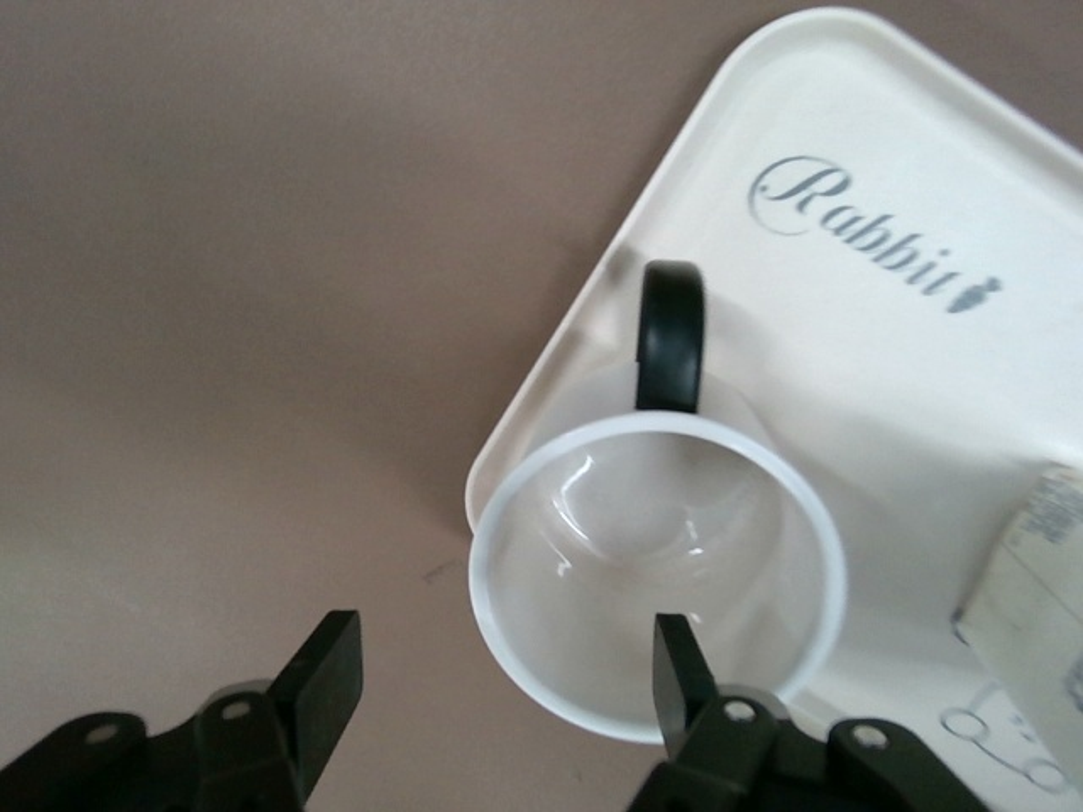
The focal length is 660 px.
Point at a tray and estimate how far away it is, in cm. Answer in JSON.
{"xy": [877, 220], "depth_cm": 21.2}
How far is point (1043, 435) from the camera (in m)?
0.226
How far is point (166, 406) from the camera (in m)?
0.270
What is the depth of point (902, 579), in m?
0.248
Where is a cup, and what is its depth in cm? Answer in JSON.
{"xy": [652, 499], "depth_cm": 25.0}
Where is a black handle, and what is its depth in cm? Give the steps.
Location: (670, 308)
Edge pixels: (638, 333), (702, 338)
Apparent span = √((702 - 638)² + (338 - 333)²) = 64 px
Physical span ≈ 1.5 cm
Depth = focal length · physical span / apparent span = 660 · 1.5 / 64 = 15.5 cm
